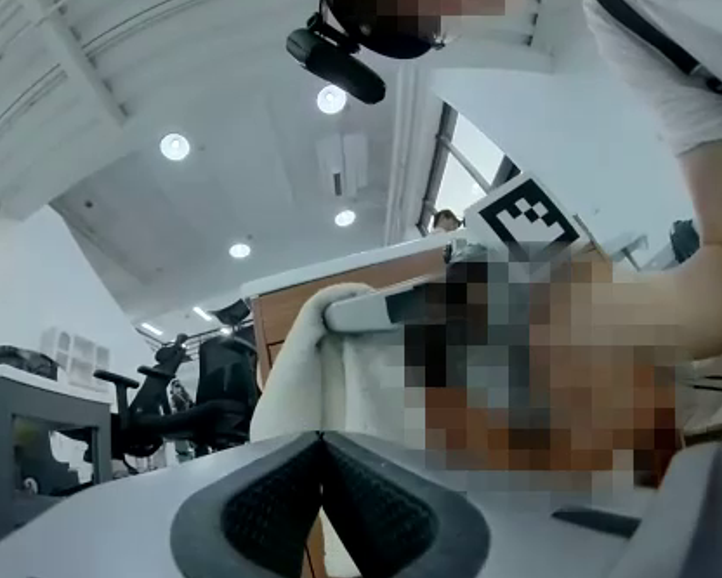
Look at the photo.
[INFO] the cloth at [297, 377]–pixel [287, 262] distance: 807 cm
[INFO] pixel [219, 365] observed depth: 148 cm
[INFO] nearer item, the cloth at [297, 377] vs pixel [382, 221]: The cloth at [297, 377]
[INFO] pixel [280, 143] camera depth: 499 cm
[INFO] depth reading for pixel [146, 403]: 110 cm
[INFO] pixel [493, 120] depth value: 317 cm
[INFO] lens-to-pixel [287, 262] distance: 787 cm
